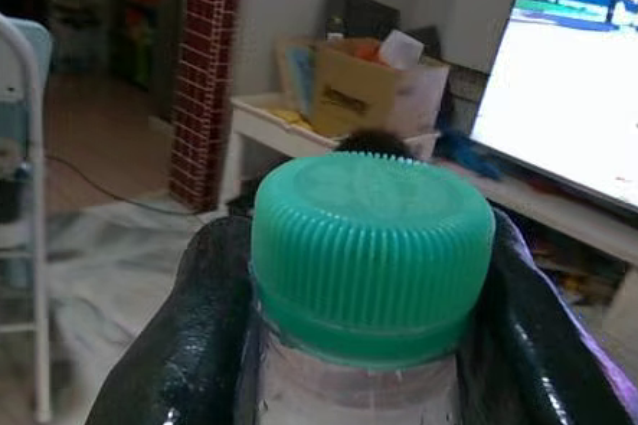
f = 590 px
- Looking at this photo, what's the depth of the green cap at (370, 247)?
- 2.5 in
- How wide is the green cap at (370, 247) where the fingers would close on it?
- 1.1 in
